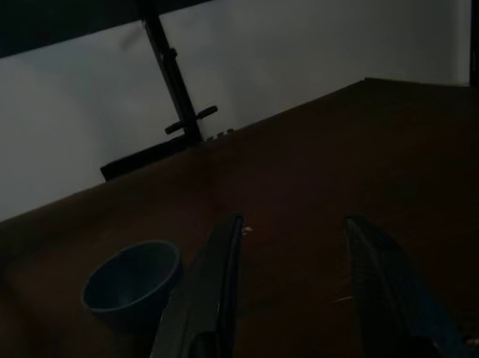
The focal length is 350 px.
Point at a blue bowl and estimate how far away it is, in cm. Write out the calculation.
Position in the image: (127, 291)
Edges: (110, 326), (151, 241)
Size in the image = √((151 − 110)² + (326 − 241)²) = 94 px
Actual size ≈ 9.0 cm
Depth = focal length × actual size ÷ size in the image = 350 × 9.0 ÷ 94 = 33.5 cm
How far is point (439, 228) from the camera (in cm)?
34.1
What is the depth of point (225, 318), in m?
0.07
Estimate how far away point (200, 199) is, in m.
0.55
